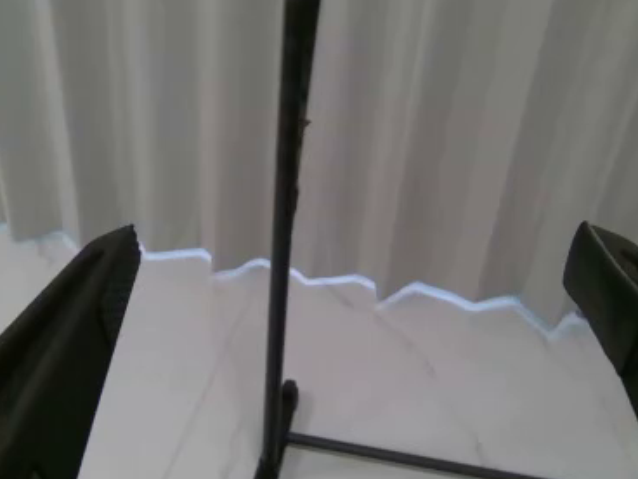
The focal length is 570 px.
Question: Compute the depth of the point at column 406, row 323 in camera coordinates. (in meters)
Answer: Roughly 1.347 m.

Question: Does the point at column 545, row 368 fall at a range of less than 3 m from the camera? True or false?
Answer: True.

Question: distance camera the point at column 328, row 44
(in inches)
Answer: Roughly 46.8 in.

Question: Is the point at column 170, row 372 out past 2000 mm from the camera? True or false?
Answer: False.

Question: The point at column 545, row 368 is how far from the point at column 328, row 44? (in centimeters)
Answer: Roughly 85.2 cm.

